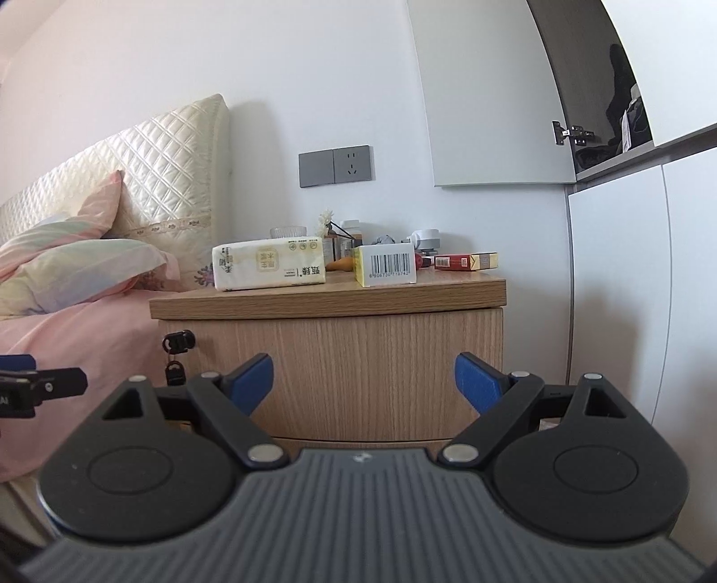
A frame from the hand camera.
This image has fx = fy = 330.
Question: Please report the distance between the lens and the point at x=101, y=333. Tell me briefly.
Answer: The camera sees the point at x=101, y=333 at a depth of 34.8 centimeters.

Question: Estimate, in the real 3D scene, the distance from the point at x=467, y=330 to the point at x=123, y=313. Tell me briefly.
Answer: Straight-line distance, the point at x=467, y=330 to the point at x=123, y=313: 48.6 centimeters.

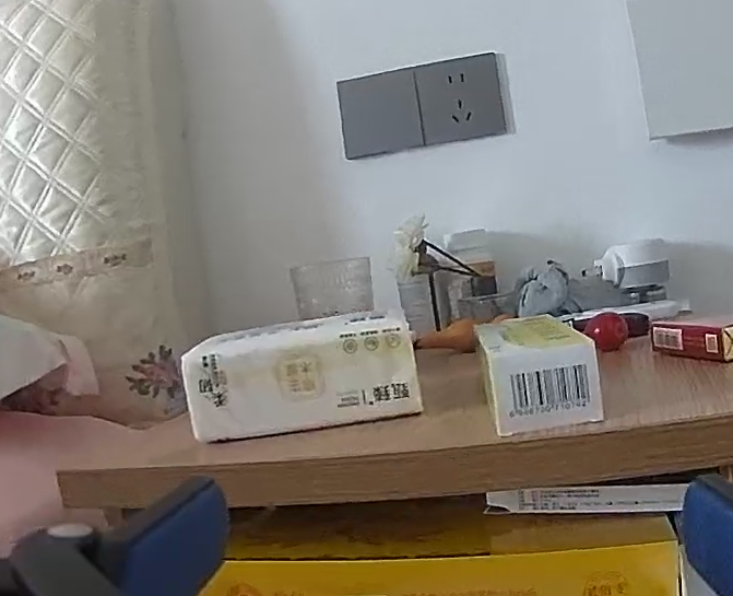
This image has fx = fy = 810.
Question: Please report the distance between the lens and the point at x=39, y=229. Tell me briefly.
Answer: The camera sees the point at x=39, y=229 at a depth of 79.2 centimeters.

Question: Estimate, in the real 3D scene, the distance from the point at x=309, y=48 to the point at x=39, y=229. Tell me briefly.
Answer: Straight-line distance, the point at x=309, y=48 to the point at x=39, y=229: 33.9 centimeters.

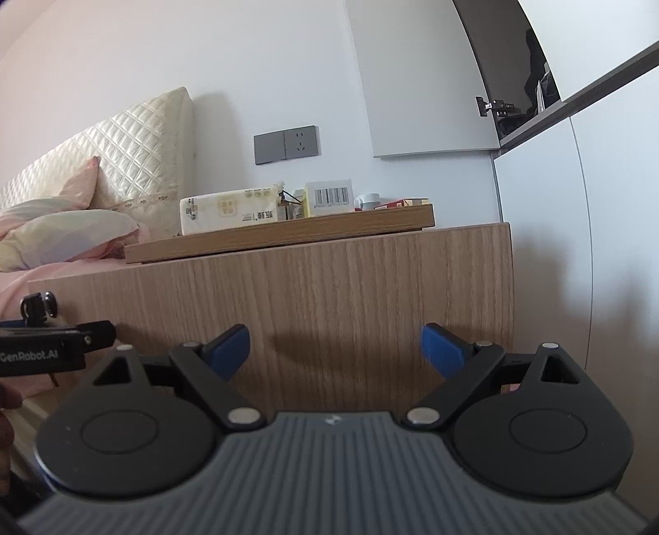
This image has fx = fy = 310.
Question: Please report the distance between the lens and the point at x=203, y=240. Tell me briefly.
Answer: The camera sees the point at x=203, y=240 at a depth of 32.8 centimeters.

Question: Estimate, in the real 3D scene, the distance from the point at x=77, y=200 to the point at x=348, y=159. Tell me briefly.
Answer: Straight-line distance, the point at x=77, y=200 to the point at x=348, y=159: 72.6 centimeters.

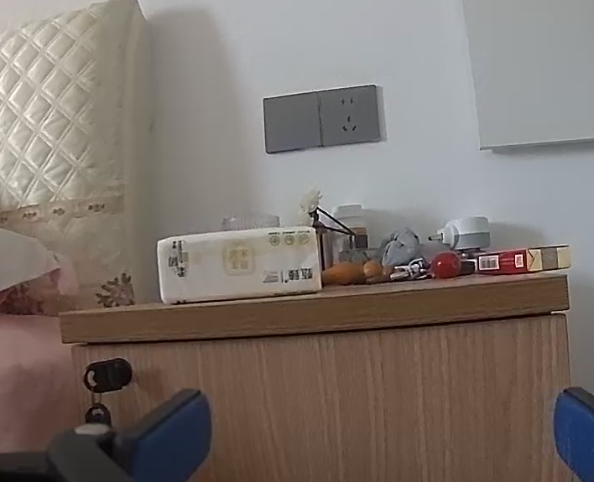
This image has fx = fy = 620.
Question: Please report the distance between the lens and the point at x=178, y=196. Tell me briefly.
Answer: The camera sees the point at x=178, y=196 at a depth of 93.4 centimeters.

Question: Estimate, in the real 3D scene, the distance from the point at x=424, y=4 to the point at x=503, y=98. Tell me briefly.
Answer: Straight-line distance, the point at x=424, y=4 to the point at x=503, y=98: 18.7 centimeters.

